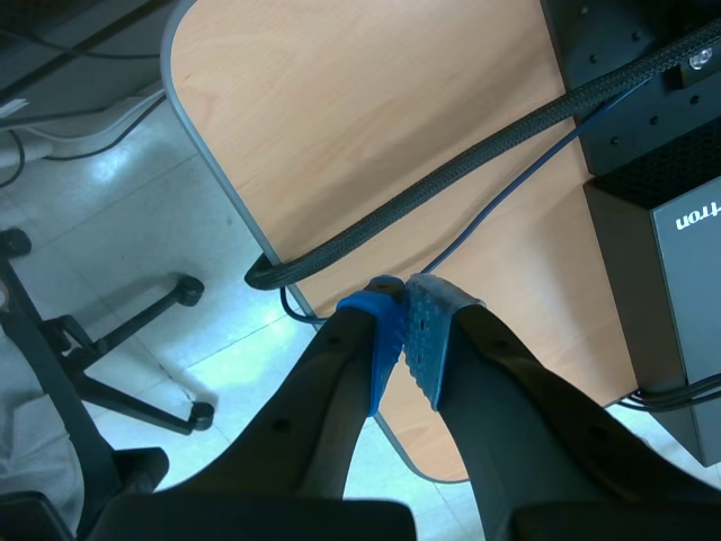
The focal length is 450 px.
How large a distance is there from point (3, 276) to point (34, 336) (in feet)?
0.828

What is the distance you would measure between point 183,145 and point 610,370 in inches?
36.95

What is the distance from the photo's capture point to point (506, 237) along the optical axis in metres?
0.344

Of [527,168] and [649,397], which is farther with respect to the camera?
[649,397]

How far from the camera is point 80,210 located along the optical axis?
1.015m

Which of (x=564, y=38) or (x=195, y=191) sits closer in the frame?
(x=564, y=38)

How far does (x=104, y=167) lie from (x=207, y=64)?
2.834ft

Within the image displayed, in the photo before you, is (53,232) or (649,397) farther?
(53,232)

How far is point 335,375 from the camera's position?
0.260 feet

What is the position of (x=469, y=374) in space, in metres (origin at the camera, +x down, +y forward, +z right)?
(0.020, 0.093, 0.022)

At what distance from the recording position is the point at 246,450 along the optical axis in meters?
0.062

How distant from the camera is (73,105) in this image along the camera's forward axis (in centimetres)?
73.3

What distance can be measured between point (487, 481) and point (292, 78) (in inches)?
10.65

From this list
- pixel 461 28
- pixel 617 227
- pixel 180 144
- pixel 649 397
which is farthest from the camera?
pixel 180 144

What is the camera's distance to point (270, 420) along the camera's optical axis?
0.068 m

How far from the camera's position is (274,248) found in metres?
0.329

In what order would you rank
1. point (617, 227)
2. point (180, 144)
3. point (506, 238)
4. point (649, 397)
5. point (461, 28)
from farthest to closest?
point (180, 144) → point (649, 397) → point (506, 238) → point (617, 227) → point (461, 28)

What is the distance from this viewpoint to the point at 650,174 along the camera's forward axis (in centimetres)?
29.8

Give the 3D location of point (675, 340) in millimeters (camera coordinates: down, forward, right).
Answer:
(43, 309, 219)

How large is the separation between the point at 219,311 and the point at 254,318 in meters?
0.090

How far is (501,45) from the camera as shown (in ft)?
0.951

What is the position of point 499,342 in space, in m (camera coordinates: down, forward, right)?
(0.013, 0.091, 0.028)

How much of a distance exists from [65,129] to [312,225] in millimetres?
909
